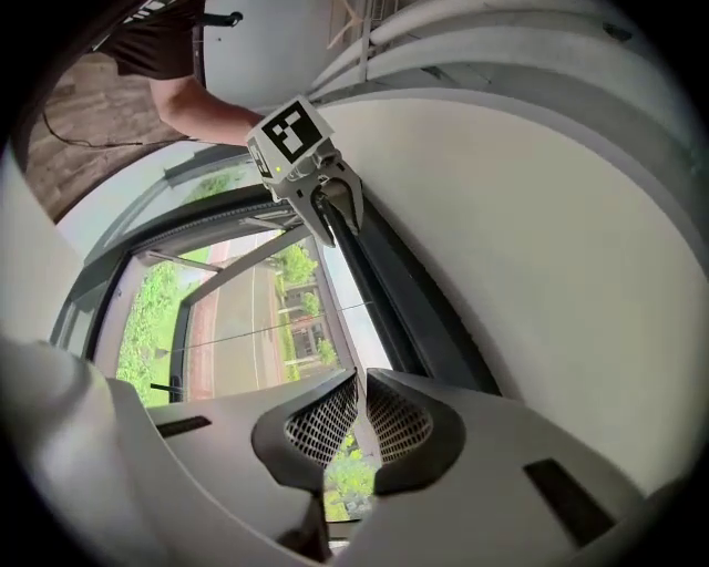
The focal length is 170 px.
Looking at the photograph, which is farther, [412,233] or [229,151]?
[229,151]

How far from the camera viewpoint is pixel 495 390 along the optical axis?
6.15 inches

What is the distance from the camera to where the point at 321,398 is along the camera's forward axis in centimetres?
6.9

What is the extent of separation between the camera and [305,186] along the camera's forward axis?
19.8 centimetres

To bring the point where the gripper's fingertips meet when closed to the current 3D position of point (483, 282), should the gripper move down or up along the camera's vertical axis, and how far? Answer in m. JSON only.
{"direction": "up", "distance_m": 0.058}

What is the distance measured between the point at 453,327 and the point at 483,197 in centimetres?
16.4

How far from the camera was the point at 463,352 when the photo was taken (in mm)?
187

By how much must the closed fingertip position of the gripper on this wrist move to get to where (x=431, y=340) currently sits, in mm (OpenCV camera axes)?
(100, 15, 90)

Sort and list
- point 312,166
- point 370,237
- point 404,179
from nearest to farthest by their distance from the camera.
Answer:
point 312,166, point 404,179, point 370,237

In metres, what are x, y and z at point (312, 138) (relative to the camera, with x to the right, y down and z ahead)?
(-0.053, -0.174, 0.155)

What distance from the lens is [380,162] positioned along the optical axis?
0.302 metres

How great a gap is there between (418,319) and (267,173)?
0.861 feet

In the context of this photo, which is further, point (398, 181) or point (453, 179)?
point (398, 181)

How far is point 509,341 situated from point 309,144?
1.043 feet

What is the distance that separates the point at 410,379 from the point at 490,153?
0.686 feet

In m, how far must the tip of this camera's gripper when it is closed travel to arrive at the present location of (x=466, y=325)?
0.183

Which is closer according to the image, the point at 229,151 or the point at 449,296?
the point at 449,296

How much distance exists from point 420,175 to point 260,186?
0.451 m

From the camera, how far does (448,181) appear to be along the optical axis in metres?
0.174

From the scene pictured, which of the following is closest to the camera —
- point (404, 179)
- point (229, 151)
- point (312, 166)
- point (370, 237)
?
point (312, 166)

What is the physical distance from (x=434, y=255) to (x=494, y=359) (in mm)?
165

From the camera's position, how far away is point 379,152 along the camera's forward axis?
0.293 meters

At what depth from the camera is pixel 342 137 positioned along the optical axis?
1.494 ft

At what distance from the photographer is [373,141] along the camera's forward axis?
29.8 cm

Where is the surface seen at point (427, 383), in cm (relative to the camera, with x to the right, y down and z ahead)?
(3.5, 4.9, 7.5)

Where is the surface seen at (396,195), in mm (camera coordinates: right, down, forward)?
(72, -175, 292)

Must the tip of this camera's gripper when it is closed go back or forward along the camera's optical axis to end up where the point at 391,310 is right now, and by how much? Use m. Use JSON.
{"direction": "forward", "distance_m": 0.128}
